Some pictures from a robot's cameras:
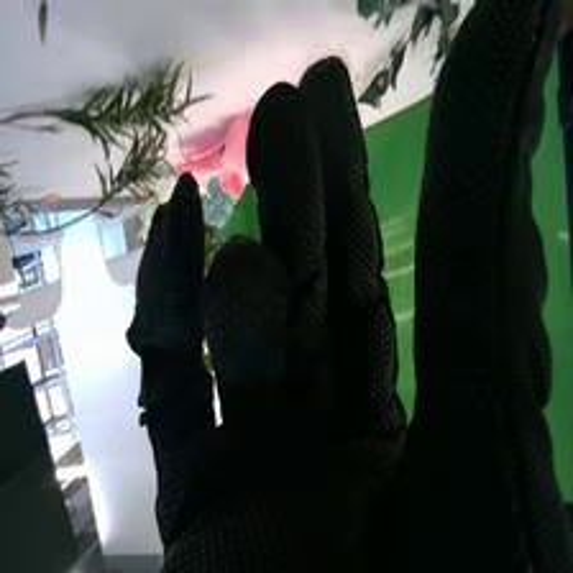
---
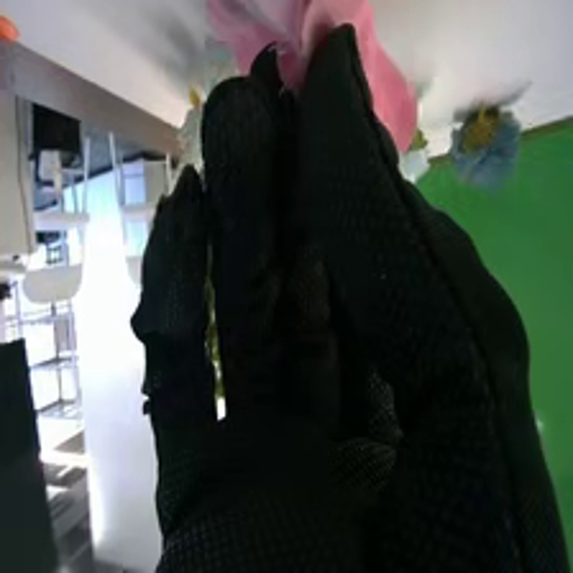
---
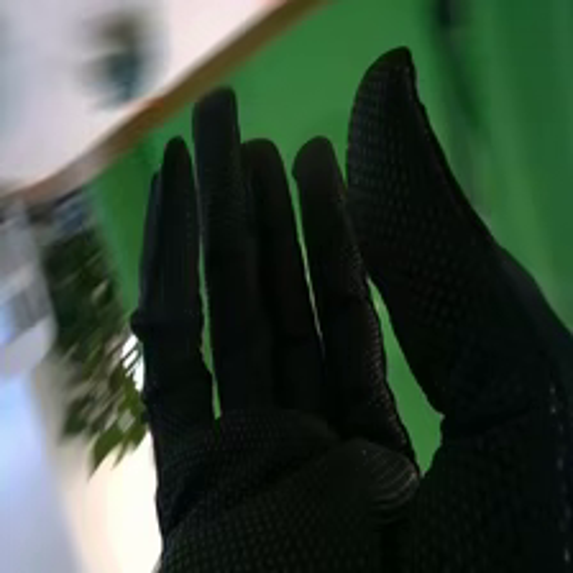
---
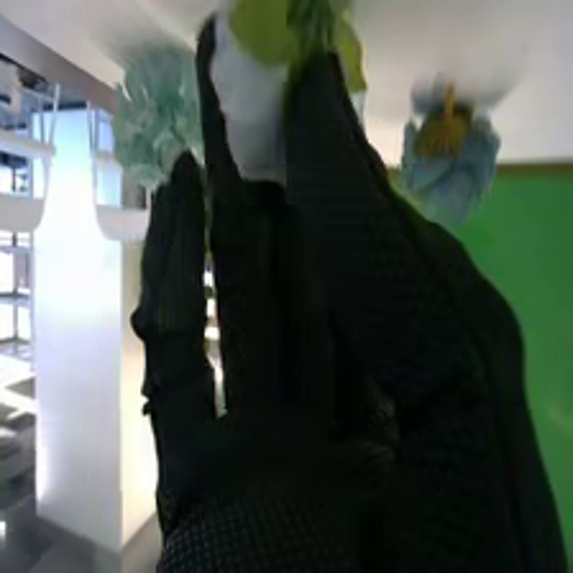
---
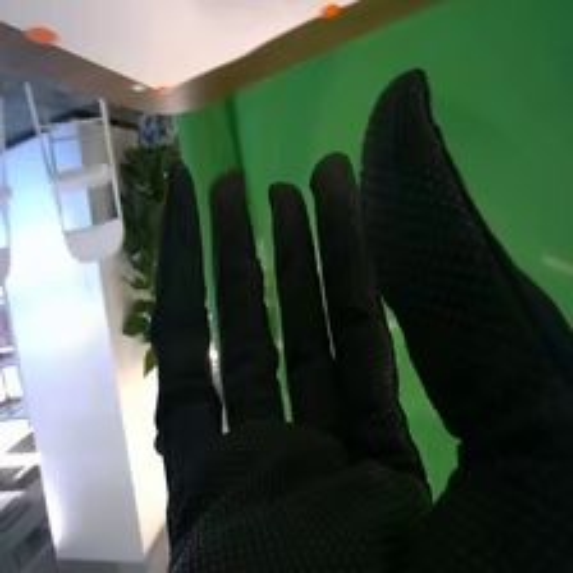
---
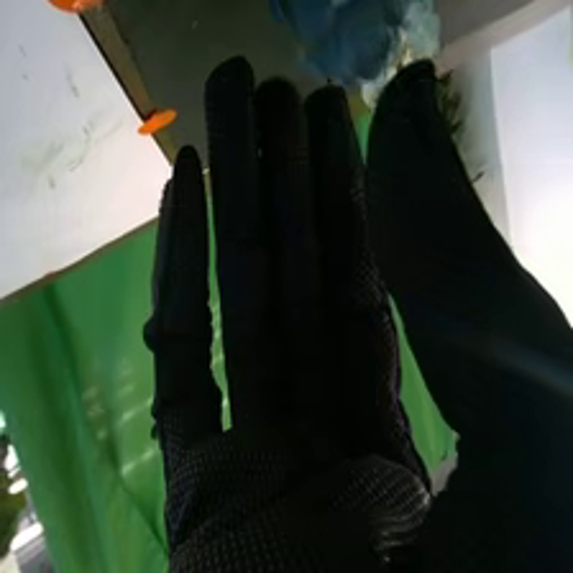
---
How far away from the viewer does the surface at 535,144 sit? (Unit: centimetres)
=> 190.2 cm
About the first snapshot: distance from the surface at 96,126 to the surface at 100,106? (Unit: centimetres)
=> 0.9 cm
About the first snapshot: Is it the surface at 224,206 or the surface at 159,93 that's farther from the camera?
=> The surface at 224,206
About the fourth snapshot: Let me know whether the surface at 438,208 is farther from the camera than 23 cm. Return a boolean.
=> False
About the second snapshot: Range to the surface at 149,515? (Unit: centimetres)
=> 279.8 cm
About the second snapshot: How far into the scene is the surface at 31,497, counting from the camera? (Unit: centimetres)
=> 66.5 cm
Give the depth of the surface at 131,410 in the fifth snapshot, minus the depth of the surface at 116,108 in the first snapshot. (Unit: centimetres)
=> 248.5 cm
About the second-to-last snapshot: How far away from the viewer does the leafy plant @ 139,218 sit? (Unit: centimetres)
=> 264.8 cm
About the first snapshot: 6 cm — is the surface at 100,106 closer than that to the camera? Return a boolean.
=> False
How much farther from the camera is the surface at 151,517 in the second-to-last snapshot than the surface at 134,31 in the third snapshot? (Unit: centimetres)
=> 252.1 cm
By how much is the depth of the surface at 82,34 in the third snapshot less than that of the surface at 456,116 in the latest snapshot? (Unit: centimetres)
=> 216.1 cm
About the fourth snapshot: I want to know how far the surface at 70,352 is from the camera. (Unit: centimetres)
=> 268.3 cm
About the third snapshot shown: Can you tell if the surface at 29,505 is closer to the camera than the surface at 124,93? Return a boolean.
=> False
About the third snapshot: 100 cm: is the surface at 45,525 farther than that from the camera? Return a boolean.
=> True
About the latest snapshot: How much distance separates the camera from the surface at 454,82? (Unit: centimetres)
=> 233.0 cm
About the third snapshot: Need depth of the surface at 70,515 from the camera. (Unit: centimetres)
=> 236.2 cm
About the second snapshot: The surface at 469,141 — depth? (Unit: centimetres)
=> 21.4 cm
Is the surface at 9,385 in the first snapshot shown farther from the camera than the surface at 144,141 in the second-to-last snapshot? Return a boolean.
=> False
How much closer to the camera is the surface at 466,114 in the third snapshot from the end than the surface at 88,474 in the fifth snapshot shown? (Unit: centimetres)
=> 248.7 cm
